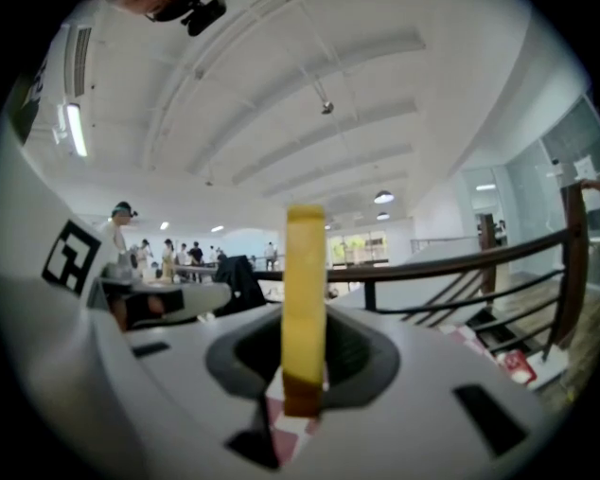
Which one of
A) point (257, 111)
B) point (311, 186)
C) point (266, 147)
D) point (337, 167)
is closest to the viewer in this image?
point (257, 111)

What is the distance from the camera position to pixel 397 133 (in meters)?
2.354

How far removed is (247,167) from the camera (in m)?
3.655

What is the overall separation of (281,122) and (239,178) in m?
2.280

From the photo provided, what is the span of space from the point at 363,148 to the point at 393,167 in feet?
4.184

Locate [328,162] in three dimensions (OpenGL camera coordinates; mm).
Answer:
(812, 2197, -3680)

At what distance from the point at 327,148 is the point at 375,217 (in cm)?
374.3

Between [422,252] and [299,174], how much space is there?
3.879 m

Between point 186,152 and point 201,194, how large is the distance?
166.5 cm

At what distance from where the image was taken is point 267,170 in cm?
383.4

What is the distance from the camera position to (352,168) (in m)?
3.726

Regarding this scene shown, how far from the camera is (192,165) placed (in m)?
2.875

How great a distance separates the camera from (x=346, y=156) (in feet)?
11.199

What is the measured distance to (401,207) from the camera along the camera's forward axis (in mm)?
4907

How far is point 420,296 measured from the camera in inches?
56.18

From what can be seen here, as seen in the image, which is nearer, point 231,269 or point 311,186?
point 231,269

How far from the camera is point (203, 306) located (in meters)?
0.129

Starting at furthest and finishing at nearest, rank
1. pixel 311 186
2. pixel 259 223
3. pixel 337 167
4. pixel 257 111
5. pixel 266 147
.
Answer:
pixel 259 223, pixel 311 186, pixel 337 167, pixel 266 147, pixel 257 111

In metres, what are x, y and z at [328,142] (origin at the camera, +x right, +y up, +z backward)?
(0.663, 2.262, -2.878)

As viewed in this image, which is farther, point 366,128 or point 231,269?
point 366,128

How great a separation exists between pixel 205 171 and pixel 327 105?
11.616 ft

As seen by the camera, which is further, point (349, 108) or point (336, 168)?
point (336, 168)

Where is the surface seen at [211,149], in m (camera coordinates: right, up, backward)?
(-1.980, 2.010, -2.554)
